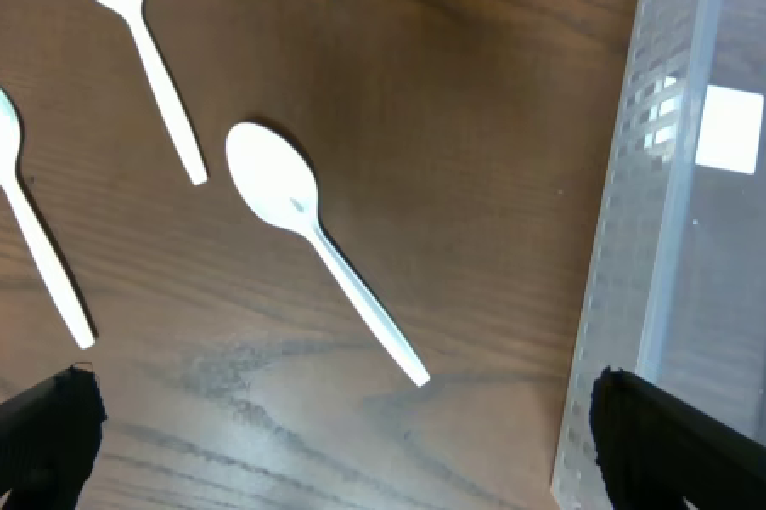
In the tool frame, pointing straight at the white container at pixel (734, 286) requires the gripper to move down.
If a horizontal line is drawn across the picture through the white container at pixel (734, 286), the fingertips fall below it.
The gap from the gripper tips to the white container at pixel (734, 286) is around 0.292 meters.
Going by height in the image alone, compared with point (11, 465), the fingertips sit higher.
